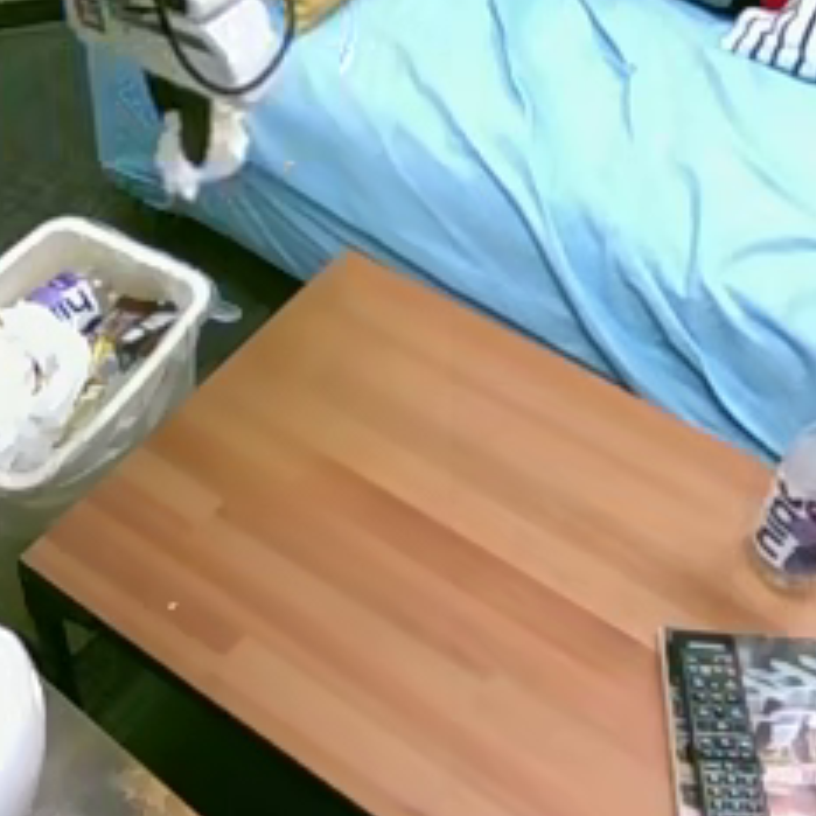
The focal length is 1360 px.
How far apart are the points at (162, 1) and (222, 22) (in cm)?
4.4
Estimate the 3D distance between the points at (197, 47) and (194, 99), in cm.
8.9
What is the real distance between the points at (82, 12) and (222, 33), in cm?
17.0
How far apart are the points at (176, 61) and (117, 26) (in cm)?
6.7
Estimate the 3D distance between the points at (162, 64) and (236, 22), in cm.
9.4
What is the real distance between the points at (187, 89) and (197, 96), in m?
0.02
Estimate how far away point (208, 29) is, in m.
0.95
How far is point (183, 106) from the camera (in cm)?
107.0
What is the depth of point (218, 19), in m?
0.96
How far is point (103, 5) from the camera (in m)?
1.05
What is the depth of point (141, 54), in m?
1.05
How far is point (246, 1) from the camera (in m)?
0.97
